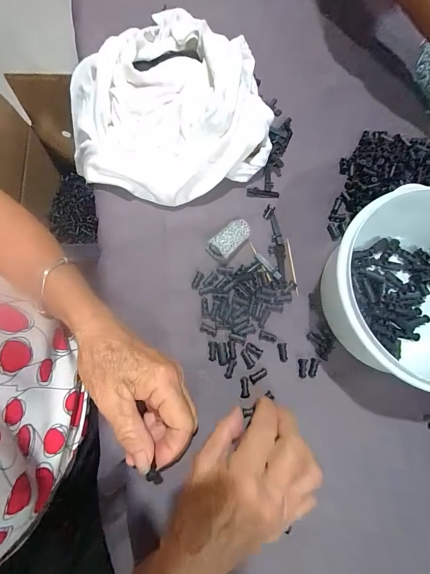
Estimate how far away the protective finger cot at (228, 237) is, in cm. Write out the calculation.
Endpoints: (246, 221), (212, 256)
Physical span ≈ 5.0 cm
Span in pixels = √((246 − 212)² + (256 − 221)²) = 49 px
Focal length ≈ 290 px
Depth = focal length × physical span / span in pixels = 290 × 5.0 / 49 = 29.6 cm
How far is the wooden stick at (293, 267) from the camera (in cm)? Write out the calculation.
Endpoints: (286, 238), (297, 295)
Physical span ≈ 5.8 cm
Span in pixels = √((297 − 286)² + (295 − 238)²) = 58 px
Depth = focal length × physical span / span in pixels = 290 × 5.8 / 58 = 29.0 cm
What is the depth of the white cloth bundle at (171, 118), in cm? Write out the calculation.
Endpoints: (71, 114), (273, 114)
Physical span ≈ 21.6 cm
Span in pixels = 273 − 71 = 202 px
Depth = focal length × physical span / span in pixels = 290 × 21.6 / 202 = 31.0 cm
